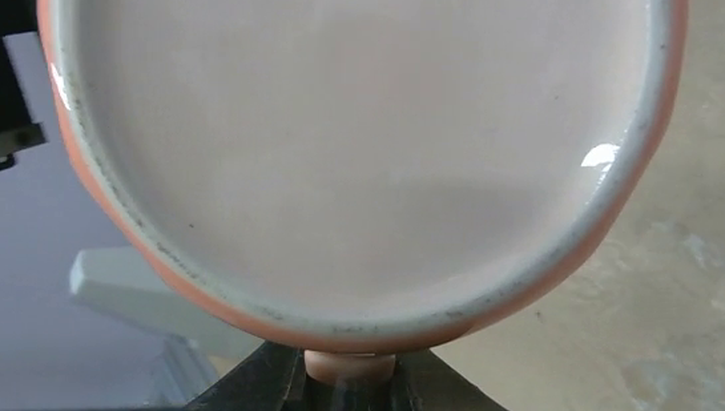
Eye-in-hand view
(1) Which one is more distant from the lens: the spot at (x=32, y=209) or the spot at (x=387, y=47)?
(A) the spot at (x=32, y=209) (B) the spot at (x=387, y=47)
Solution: (A)
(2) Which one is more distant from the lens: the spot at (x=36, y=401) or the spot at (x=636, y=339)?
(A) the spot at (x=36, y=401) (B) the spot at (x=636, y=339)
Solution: (A)
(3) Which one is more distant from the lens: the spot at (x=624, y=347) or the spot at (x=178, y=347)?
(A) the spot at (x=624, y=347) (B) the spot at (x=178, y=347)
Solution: (B)
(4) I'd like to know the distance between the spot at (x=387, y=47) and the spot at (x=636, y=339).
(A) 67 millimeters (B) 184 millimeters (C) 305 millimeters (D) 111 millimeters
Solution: (C)
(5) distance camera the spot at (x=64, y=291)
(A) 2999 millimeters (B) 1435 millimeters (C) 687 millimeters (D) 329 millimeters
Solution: (C)
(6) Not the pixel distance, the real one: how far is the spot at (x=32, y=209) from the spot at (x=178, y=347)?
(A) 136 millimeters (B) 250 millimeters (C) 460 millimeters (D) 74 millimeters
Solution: (B)
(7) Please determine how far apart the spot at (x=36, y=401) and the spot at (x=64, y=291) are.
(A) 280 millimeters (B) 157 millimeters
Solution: (B)
